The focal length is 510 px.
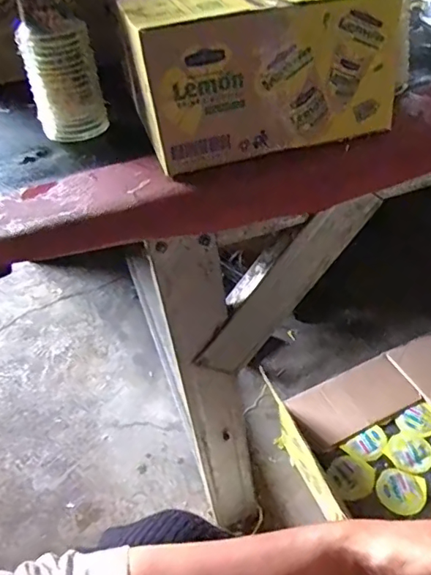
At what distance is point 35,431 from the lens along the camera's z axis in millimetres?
1094

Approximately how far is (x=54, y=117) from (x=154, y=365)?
70.7 centimetres

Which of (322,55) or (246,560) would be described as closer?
(246,560)

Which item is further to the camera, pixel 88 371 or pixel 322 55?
pixel 88 371

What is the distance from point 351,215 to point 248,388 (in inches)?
25.73

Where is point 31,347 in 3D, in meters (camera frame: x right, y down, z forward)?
(-0.445, 0.145, 1.268)

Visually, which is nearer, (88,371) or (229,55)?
(229,55)

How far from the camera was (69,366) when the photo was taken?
120.3 centimetres

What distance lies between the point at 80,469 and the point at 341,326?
62.7 cm

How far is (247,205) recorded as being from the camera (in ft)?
1.683

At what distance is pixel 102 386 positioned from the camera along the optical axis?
115.6 cm

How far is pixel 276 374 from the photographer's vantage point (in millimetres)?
1148

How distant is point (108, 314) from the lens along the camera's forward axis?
135.9cm

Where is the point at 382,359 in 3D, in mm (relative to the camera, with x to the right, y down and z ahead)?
(322, 138, 961)

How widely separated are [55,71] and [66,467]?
30.25 inches

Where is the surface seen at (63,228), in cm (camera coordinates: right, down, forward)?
(-13.1, -5.2, 44.9)

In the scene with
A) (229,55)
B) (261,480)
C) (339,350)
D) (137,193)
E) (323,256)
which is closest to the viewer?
(229,55)

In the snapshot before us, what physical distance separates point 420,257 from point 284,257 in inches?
26.69

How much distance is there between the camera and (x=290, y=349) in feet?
3.816

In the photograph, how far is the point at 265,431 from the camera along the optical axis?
1.015m

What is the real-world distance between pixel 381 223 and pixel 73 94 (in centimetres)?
77.3

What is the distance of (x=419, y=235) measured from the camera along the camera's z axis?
44.52 inches

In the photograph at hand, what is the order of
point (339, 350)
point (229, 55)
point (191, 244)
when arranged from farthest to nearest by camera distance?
1. point (339, 350)
2. point (191, 244)
3. point (229, 55)
